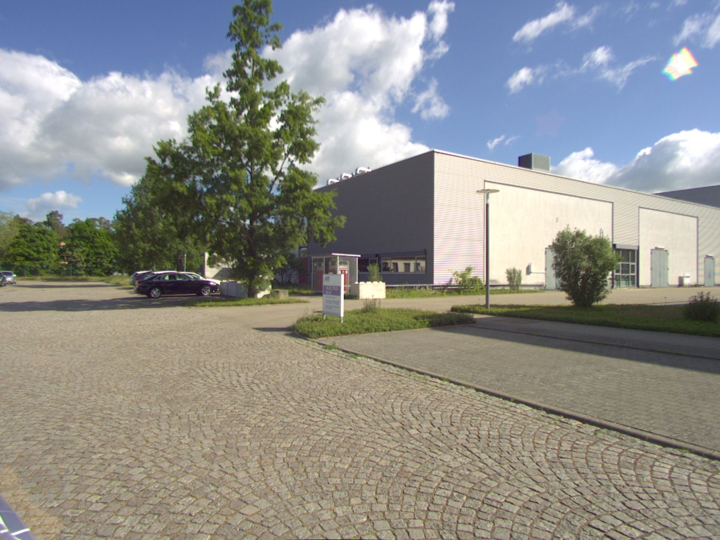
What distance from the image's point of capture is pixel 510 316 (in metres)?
13.3

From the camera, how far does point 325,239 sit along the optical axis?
22415 millimetres

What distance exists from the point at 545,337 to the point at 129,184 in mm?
44873

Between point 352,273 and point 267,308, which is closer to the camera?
point 267,308

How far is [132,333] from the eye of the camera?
10.3 m

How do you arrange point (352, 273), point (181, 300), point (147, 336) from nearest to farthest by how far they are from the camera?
point (147, 336)
point (181, 300)
point (352, 273)

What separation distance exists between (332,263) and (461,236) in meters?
9.29

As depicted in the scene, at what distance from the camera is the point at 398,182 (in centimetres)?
3051

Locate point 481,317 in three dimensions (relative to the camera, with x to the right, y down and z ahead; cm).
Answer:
(355, 133, 1330)

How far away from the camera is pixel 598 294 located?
16045 mm

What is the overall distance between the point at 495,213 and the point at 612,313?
19315mm

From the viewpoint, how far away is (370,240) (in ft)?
109

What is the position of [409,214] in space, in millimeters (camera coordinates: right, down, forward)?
(3219, -3518, 29638)

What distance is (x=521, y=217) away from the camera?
32.7 m

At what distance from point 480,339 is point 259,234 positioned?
497 inches

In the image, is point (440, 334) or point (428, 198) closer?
point (440, 334)

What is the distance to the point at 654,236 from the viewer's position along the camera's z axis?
43726mm

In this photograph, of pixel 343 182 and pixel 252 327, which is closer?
pixel 252 327

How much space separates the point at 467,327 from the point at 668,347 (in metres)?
4.06

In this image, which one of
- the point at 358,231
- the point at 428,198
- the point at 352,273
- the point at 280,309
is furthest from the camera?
the point at 358,231

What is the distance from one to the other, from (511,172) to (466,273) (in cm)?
965

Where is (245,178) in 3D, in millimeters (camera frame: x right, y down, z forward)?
(-4858, -3758, 18710)

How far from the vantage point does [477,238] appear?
30.1 meters
